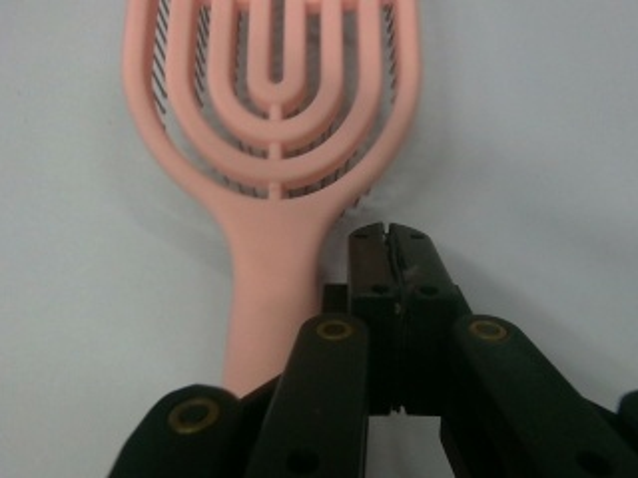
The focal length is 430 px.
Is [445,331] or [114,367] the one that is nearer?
[445,331]

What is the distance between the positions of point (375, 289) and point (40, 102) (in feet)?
0.43

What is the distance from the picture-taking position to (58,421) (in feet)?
0.39

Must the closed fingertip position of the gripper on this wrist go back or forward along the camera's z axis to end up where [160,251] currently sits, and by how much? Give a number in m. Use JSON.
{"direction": "forward", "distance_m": 0.019}

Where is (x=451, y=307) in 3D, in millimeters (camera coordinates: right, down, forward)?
(23, 12, 75)

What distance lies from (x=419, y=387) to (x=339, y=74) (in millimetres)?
80

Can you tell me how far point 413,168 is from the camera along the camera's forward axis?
138 mm

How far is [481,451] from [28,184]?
14.3 cm

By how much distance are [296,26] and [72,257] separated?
0.09 m

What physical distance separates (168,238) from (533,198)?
114mm

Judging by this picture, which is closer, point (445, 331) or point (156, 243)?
point (445, 331)

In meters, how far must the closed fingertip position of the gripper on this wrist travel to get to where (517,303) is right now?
0.05

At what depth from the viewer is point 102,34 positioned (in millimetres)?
151

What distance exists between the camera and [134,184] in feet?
0.45

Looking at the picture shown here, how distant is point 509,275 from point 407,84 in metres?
0.06

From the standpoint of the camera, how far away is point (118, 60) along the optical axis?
0.486 ft

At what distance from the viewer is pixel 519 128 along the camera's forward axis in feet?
0.46

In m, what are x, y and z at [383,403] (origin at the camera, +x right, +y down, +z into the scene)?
(0.012, 0.030, 0.078)

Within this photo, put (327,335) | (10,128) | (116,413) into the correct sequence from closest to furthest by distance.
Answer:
(327,335), (116,413), (10,128)

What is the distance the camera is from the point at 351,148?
11.0 centimetres

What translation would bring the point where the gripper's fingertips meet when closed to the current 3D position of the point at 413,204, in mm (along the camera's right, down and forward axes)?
(15, -17, 23)

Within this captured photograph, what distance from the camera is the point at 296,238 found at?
0.11 metres

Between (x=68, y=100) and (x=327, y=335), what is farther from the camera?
(x=68, y=100)

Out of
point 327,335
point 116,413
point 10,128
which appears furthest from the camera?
point 10,128

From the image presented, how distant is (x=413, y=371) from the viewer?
0.08 metres

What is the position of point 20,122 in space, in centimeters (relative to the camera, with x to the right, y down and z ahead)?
(-9.4, -3.7, 14.2)

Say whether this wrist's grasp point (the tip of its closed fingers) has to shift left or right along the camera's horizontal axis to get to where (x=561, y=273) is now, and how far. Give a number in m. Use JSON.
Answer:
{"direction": "right", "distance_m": 0.059}
